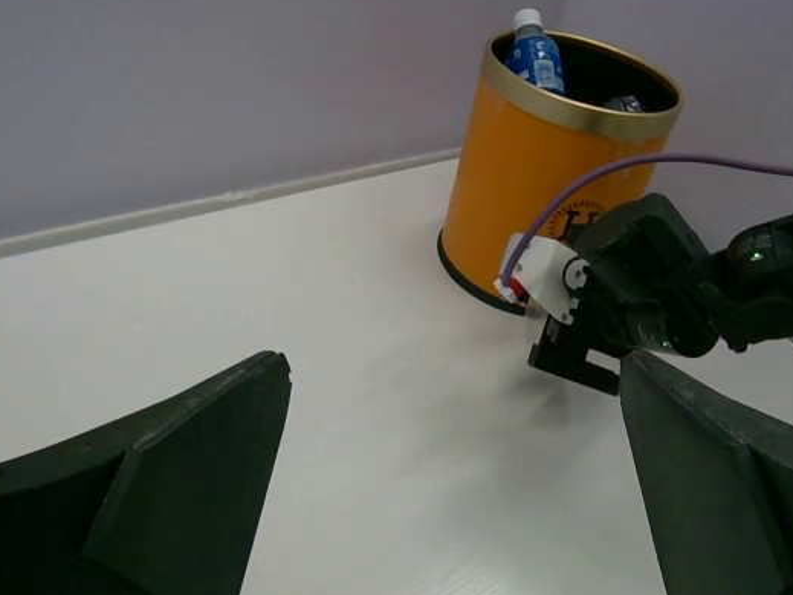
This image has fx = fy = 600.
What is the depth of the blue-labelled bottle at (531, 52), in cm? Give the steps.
True size ~ 5.1 cm
Endpoints: (511, 52), (558, 52)
Size in pixels = 558 - 511 = 47 px
Depth = focal length * true size / size in pixels = 600 * 5.1 / 47 = 65.1 cm
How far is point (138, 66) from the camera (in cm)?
62.7
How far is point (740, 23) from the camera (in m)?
0.771
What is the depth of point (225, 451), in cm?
11.2
